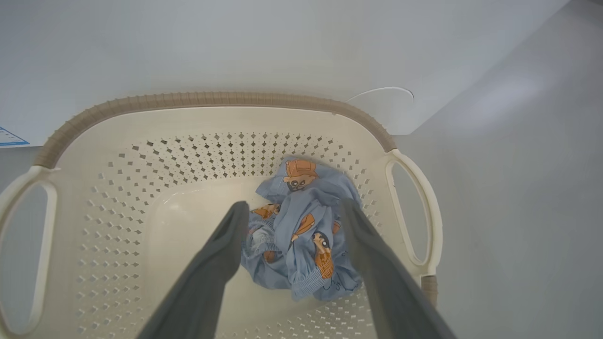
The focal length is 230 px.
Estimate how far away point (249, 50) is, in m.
0.189
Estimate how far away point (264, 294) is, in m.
0.282
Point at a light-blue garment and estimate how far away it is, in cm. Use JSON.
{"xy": [314, 204], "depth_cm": 23.6}
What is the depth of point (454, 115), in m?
0.459
